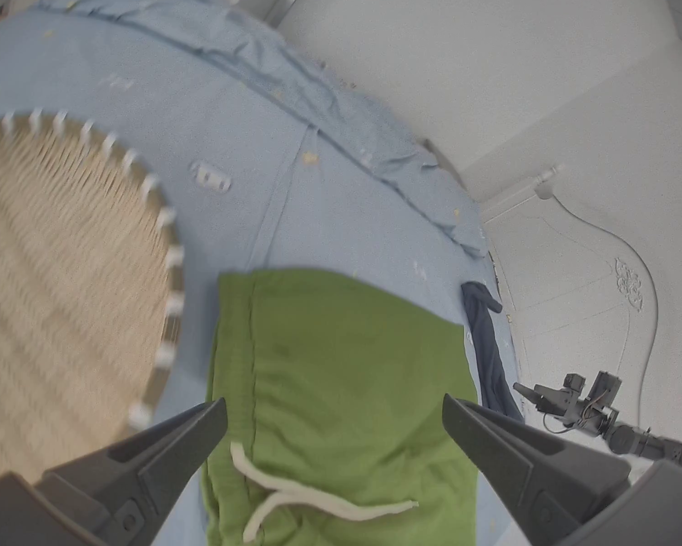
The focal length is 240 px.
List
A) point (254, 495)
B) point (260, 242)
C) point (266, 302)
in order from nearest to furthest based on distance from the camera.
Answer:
point (254, 495), point (266, 302), point (260, 242)

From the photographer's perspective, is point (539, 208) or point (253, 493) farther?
point (539, 208)

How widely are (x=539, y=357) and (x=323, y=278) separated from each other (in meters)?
1.015

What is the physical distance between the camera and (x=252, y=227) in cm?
24.8

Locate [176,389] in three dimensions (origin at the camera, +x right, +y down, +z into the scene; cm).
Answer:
(-12.1, 8.5, 13.9)

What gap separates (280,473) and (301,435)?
35mm

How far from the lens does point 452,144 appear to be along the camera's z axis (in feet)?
4.690

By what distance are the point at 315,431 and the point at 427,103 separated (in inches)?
65.70

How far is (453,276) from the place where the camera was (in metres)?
0.602

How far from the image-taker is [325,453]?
0.161 metres

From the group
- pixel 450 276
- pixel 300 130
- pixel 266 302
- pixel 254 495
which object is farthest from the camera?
pixel 450 276

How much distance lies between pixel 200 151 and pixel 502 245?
130.8 cm

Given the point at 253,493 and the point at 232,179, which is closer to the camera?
the point at 253,493

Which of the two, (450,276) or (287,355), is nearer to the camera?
(287,355)

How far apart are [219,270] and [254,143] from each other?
0.702 ft

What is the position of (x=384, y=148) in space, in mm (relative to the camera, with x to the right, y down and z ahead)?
(105, -299, 530)

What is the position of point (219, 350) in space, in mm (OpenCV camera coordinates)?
(-89, 56, 155)

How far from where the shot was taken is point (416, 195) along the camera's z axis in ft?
1.967

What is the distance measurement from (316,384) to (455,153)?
5.921ft

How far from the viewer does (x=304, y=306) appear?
9.02 inches

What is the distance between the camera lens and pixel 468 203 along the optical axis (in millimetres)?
833

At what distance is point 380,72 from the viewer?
1.100 metres

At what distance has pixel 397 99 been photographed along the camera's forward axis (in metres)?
1.229
